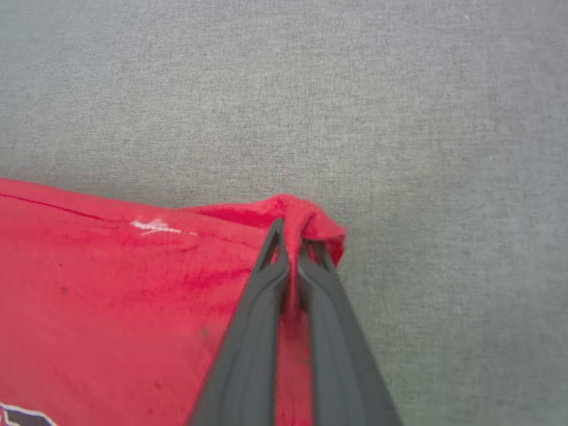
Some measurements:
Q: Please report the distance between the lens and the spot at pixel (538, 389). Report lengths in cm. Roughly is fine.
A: Looks like 12 cm.
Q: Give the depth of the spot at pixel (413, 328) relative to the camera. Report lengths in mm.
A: It's 137 mm away.
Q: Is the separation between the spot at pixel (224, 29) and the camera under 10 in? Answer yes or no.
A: Yes
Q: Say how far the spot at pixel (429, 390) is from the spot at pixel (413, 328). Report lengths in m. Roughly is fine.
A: Roughly 0.03 m in a straight line.
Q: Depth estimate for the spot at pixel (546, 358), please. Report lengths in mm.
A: That's 126 mm.
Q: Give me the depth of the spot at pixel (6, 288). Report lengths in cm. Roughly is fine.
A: Close to 18 cm.
